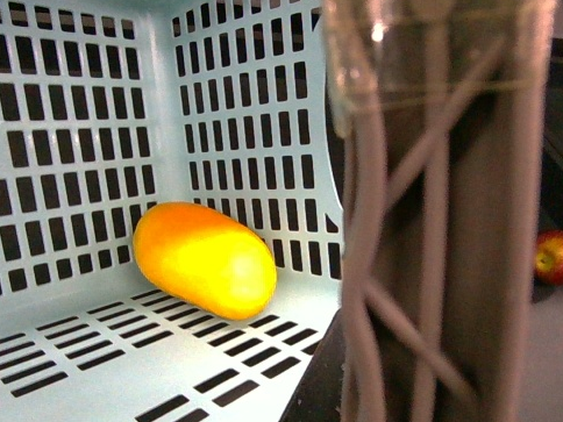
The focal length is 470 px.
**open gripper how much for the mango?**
6.5 centimeters

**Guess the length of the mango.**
10.4 centimeters

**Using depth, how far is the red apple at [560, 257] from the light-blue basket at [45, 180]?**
66.3 centimeters

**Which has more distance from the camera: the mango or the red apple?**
the red apple

